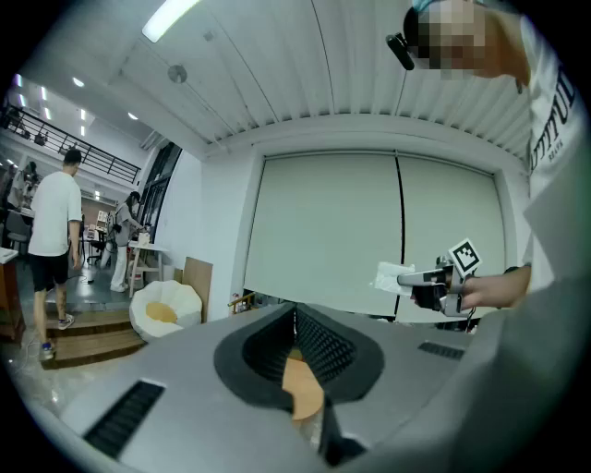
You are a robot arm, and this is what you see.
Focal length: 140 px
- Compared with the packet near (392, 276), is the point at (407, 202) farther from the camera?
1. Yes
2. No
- 1. Yes
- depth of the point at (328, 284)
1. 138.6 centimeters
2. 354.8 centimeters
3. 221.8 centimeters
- 1. 138.6 centimeters
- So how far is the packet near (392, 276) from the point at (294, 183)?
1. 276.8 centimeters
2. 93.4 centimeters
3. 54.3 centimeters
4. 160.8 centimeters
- 4. 160.8 centimeters
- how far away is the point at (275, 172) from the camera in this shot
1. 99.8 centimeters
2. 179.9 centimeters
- 2. 179.9 centimeters
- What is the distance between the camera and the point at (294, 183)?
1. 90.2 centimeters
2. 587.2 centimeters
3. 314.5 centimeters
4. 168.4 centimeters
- 4. 168.4 centimeters
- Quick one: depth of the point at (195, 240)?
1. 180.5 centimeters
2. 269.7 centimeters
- 1. 180.5 centimeters
